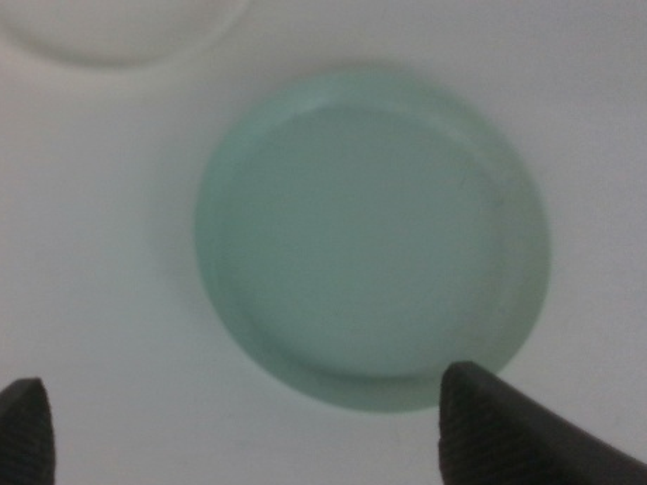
The lateral offset of the green bowl @ x=374, y=253 from the gripper fingertips is 7.5 centimeters to the right.
The lateral offset of the white bowl @ x=111, y=28 from the gripper fingertips is 7.3 centimeters to the left.
For the arm to point straight at the white bowl @ x=111, y=28, its up/down shift in the gripper's own frame is 6.1 centimeters up.
The green bowl @ x=374, y=253 lies ahead of the gripper tips, along the gripper axis, by 22.4 centimeters.
